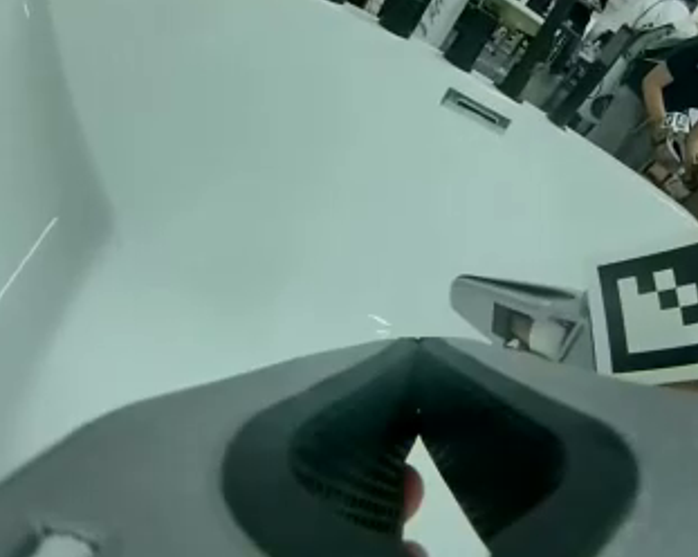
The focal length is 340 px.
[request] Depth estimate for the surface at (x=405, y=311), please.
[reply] Roughly 660 millimetres.
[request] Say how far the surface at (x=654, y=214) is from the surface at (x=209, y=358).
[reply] Roughly 882 millimetres.
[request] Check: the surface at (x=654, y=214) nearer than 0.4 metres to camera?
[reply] Nope.
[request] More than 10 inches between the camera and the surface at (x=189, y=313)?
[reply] Yep.
